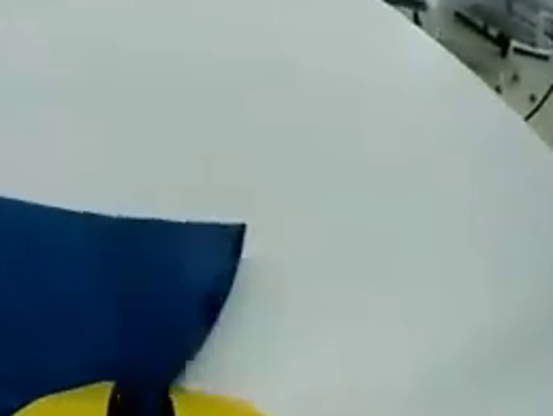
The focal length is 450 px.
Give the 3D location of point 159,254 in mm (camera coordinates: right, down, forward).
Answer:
(-40, 16, 150)

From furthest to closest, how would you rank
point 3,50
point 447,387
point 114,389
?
point 3,50 → point 447,387 → point 114,389

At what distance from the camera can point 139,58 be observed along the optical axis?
0.891ft

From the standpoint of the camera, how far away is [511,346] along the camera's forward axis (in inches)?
6.18

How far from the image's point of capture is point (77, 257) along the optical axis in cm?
14.2

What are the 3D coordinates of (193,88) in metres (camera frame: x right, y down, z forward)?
(-0.046, -0.069, 0.251)

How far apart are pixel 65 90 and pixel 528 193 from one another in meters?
0.278

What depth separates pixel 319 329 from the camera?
14.7cm

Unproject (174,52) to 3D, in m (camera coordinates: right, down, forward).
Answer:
(-0.066, -0.106, 0.287)

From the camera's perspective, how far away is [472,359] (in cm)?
15.0

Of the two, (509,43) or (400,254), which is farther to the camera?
(509,43)

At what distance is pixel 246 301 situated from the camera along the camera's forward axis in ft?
0.490

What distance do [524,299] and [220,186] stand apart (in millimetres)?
146

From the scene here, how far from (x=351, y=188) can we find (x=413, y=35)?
280 mm

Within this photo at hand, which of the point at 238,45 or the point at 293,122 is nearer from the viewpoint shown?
the point at 293,122

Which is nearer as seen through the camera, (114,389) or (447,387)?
(114,389)

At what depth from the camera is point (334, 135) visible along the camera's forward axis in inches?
9.45

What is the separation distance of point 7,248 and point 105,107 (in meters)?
0.108

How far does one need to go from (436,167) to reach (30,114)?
0.219 metres

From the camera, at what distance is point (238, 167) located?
203mm

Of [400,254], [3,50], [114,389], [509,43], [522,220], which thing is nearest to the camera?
[114,389]

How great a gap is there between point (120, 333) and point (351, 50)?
0.957 feet

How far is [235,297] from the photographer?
150 millimetres
